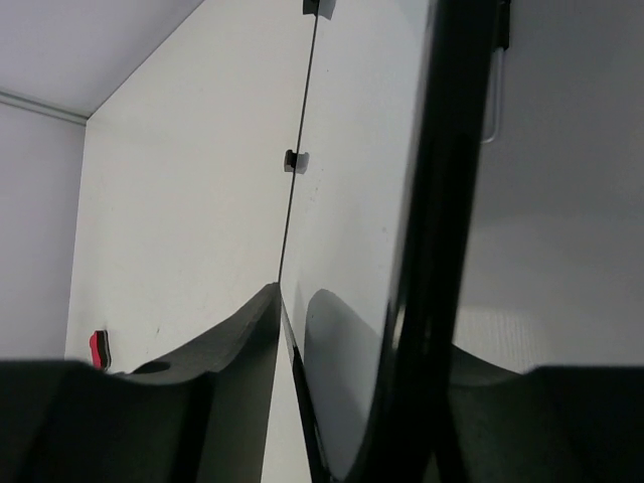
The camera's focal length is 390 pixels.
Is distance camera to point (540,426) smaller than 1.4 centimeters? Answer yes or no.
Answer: No.
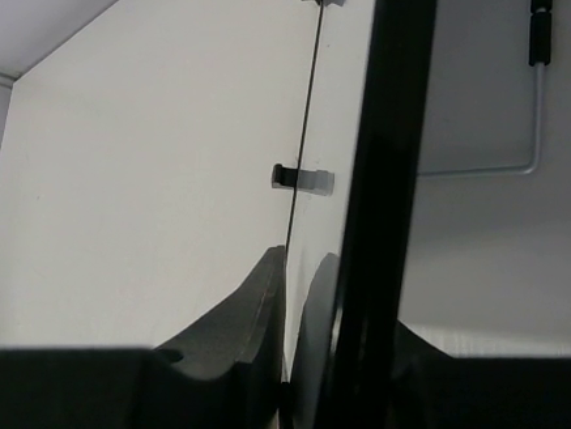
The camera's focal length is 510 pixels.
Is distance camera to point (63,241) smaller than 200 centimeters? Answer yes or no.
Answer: Yes.
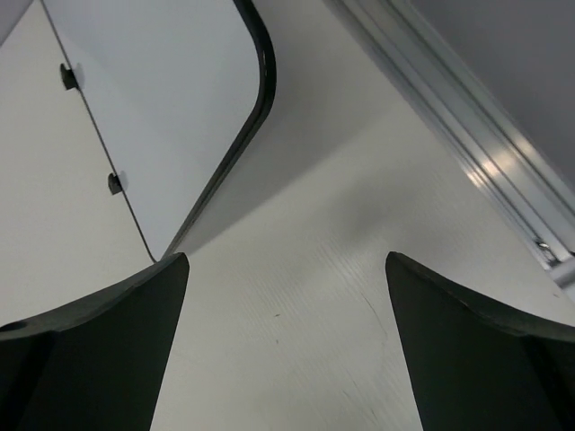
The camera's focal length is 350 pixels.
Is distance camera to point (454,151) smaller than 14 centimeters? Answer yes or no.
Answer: No.
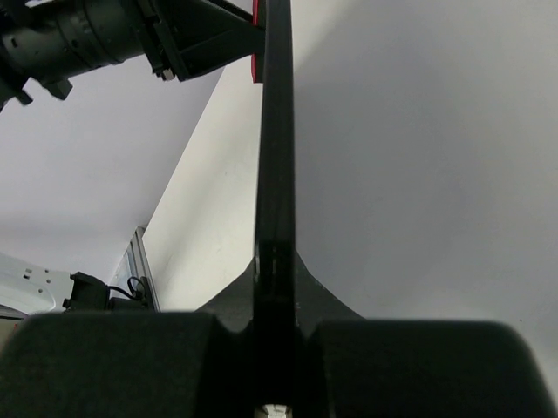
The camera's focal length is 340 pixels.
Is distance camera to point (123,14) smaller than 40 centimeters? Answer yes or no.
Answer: Yes.
